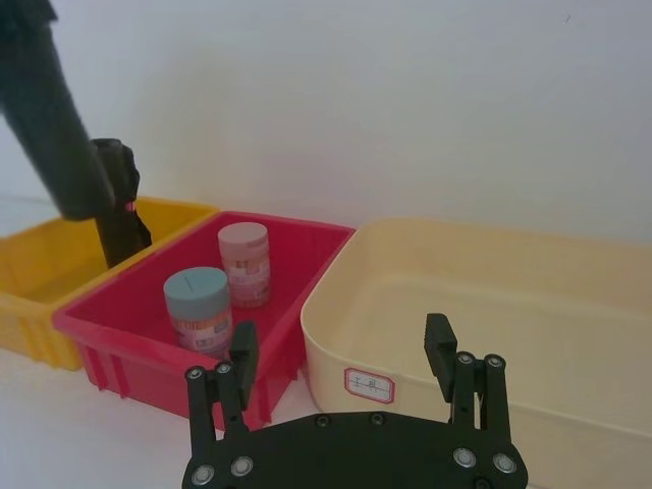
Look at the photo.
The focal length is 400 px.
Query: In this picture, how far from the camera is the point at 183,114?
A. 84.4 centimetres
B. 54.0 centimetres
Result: B
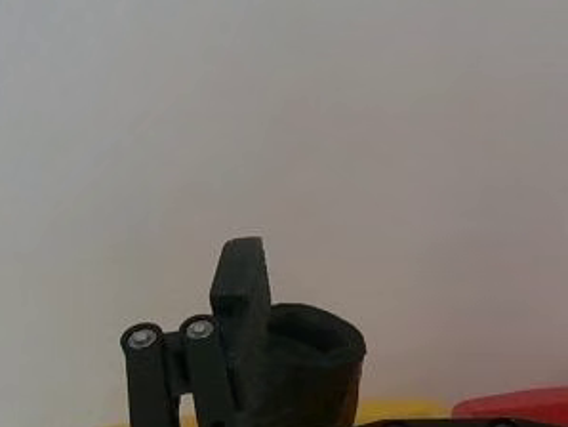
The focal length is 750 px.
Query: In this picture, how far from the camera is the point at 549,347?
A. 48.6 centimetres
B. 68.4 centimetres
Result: A
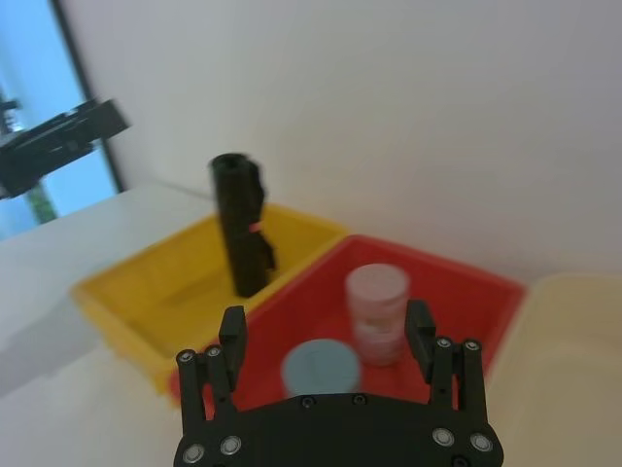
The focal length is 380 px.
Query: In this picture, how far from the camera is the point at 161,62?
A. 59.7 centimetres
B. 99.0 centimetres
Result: A
